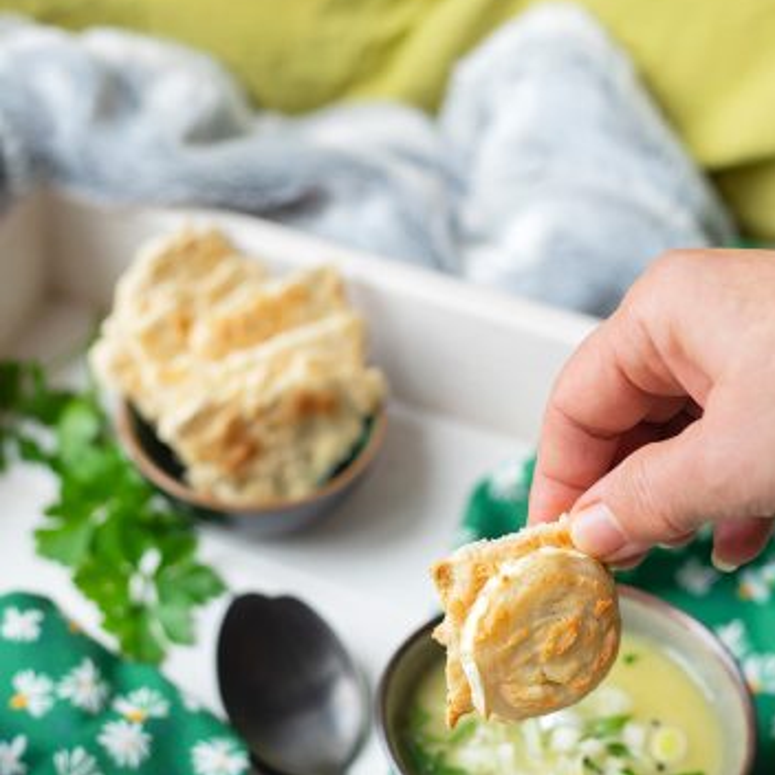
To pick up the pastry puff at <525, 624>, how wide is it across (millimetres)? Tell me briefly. Somewhere near 55 millimetres.
